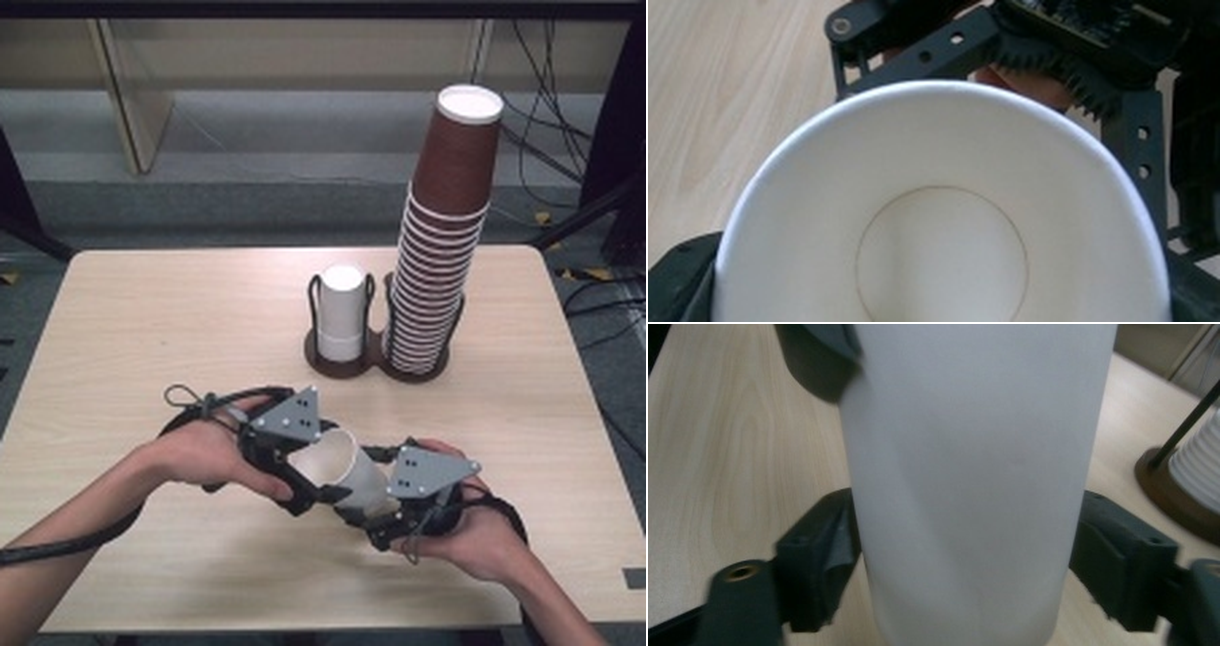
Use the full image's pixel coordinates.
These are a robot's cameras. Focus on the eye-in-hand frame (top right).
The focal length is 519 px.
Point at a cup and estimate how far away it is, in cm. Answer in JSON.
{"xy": [939, 263], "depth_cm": 11.5}
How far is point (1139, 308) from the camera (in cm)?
7.8
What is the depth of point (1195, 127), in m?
0.136
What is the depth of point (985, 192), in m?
0.101
